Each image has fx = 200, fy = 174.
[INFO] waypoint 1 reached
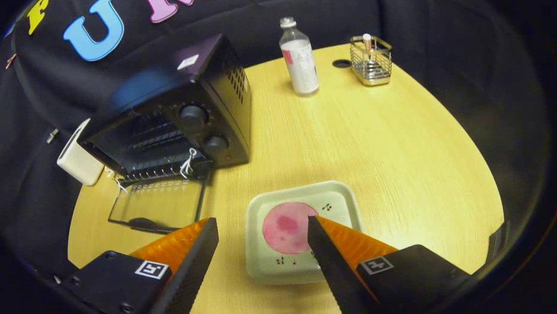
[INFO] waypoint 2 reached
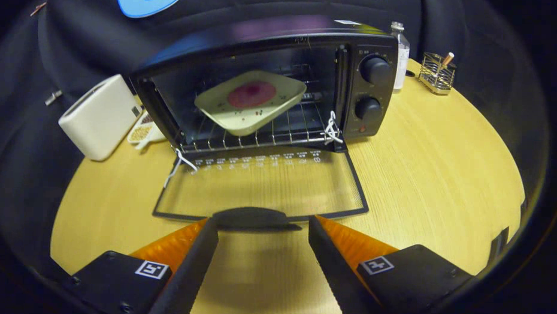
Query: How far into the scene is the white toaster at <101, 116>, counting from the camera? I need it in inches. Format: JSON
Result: {"estimate_in": 12.3}
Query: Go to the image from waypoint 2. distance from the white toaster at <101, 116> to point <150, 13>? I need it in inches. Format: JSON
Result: {"estimate_in": 19.0}
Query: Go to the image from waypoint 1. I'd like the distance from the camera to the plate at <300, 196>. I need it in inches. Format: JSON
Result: {"estimate_in": 11.0}
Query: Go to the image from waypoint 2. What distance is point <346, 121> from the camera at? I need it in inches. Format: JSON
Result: {"estimate_in": 9.6}
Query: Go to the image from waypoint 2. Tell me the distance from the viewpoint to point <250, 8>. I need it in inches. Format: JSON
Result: {"estimate_in": 18.7}
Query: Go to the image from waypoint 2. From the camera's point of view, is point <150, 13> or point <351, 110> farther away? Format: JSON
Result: {"estimate": "point <150, 13>"}
